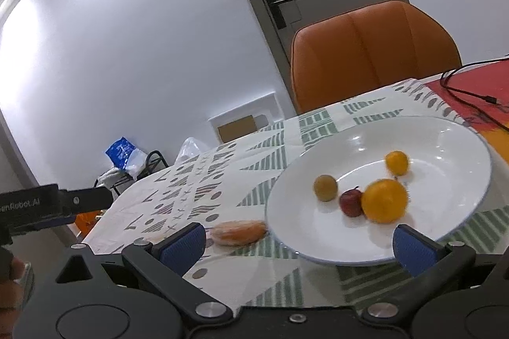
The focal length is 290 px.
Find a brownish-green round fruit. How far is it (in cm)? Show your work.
Position in the image: (325, 187)
Edges: (325, 174), (325, 201)
Apparent span = 201 - 174 = 27 px
Physical span: about 2.7 cm
Distance = focal length * physical span / apparent span = 290 * 2.7 / 27 = 29.0 cm
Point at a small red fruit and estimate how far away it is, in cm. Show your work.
Position in the image: (351, 203)
Edges: (350, 189), (351, 217)
Apparent span = sqrt((351 - 350)^2 + (217 - 189)^2) = 28 px
Physical span: about 2.5 cm
Distance = focal length * physical span / apparent span = 290 * 2.5 / 28 = 25.9 cm
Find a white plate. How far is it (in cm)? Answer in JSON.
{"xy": [461, 147], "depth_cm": 24.0}
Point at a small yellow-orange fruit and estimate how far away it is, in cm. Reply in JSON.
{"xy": [396, 163], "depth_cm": 27.7}
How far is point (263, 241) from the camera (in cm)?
27.9
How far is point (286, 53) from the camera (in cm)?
165.6
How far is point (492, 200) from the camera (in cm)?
20.5
